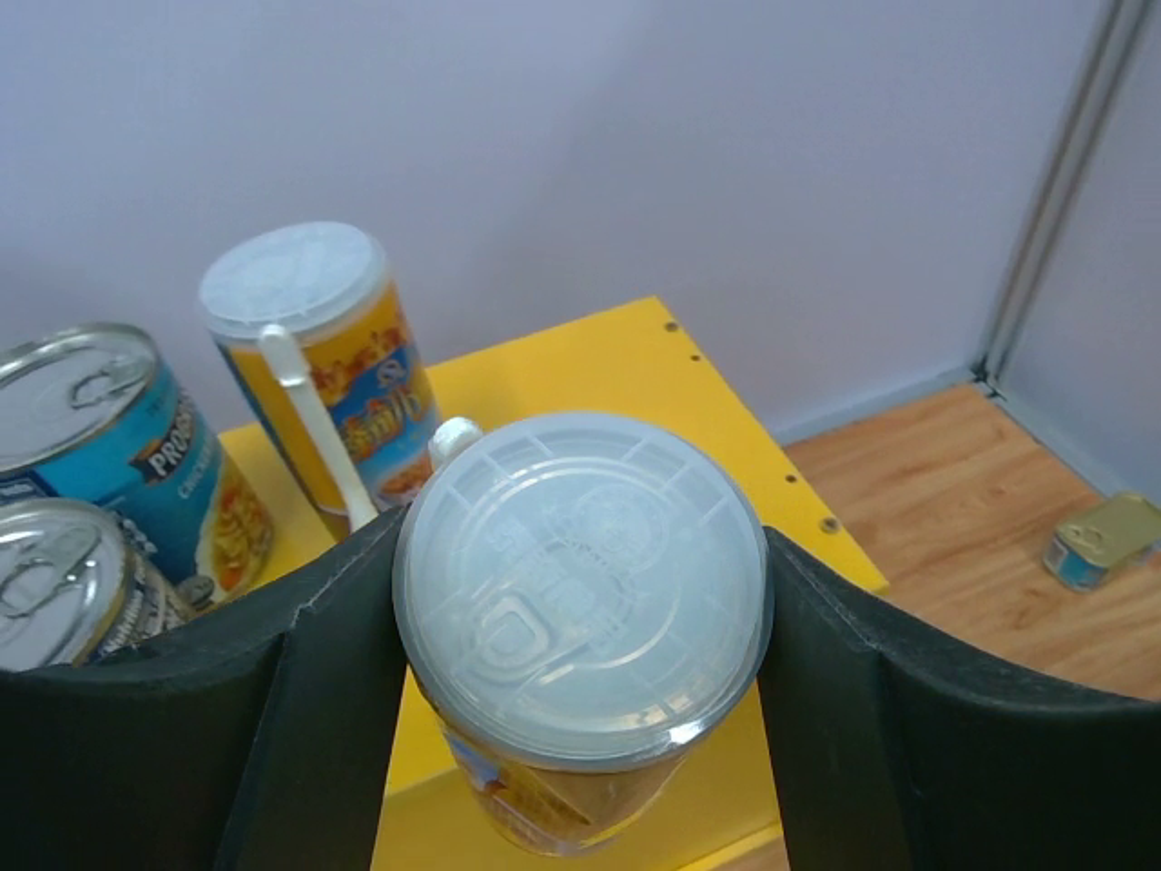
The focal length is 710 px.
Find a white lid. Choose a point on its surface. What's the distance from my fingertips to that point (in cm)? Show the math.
Where the fingertips would meet: pixel (588, 530), depth ≈ 14.9 cm
White lid: pixel (583, 608), depth ≈ 11.4 cm
Ahead = object depth − fingertip depth = 11.4 − 14.9 = -3.5 cm
Right of the fingertips ≈ -0.1 cm
Down from the fingertips ≈ 0.8 cm
Distance = √(ahead² + right² + down²) = √((-3.5)² + (-0.1)² + 0.8²) = 3.6 cm
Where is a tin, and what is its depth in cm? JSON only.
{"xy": [102, 427], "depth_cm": 24.9}
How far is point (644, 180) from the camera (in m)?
0.579
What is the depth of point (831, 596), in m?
0.099
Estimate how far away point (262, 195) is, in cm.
48.7
